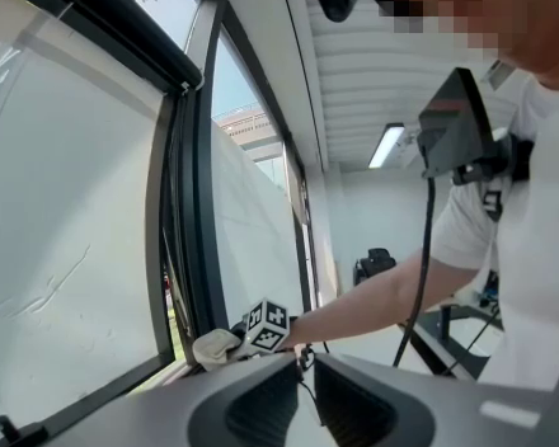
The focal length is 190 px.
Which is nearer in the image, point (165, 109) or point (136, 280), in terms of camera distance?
point (136, 280)

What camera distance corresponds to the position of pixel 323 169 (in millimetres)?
3178

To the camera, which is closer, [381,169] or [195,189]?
[195,189]

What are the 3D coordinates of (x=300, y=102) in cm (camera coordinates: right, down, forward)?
(18.2, -115.8, 171.1)

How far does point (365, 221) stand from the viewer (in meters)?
2.984

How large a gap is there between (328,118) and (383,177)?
1581mm

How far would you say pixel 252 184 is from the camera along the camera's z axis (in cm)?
105.7

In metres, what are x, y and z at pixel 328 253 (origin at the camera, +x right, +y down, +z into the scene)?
(0.701, 0.417, 2.652)

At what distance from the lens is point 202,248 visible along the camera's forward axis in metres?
0.417

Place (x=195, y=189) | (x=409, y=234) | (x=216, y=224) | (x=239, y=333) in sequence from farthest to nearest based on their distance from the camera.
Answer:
1. (x=409, y=234)
2. (x=216, y=224)
3. (x=195, y=189)
4. (x=239, y=333)

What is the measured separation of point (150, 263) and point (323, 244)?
2.484 m

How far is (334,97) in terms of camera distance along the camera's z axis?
1820 mm

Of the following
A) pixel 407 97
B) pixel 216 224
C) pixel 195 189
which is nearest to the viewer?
pixel 195 189

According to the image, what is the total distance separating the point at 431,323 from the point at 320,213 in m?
2.164

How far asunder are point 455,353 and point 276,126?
2207 millimetres

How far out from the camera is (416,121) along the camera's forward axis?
81.99 inches

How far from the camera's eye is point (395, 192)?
9.791ft

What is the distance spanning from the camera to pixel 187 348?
38.6 cm

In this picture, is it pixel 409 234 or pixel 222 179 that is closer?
pixel 222 179

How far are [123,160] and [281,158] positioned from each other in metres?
1.790

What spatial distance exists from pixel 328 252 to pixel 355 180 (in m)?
1.394

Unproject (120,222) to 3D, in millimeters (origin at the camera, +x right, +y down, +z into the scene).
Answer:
(-341, -14, 352)

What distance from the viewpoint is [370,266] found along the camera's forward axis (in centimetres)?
207.9
